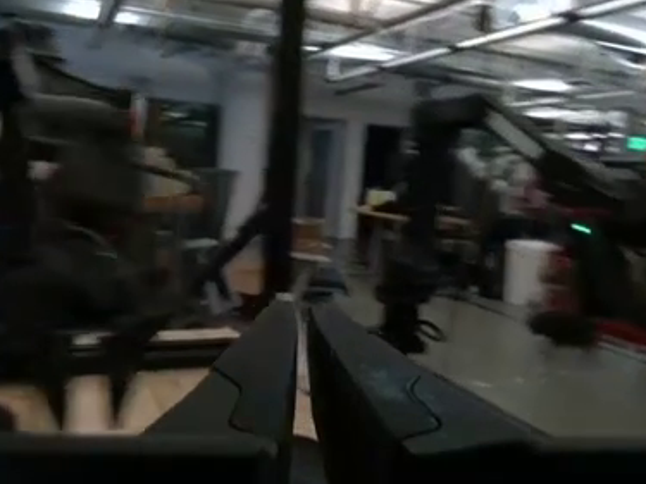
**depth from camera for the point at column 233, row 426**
60 mm

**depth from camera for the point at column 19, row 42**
603 mm

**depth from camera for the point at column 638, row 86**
5551 mm

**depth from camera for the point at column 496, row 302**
5397 mm

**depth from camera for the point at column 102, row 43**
4890 mm

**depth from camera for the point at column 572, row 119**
5670 mm

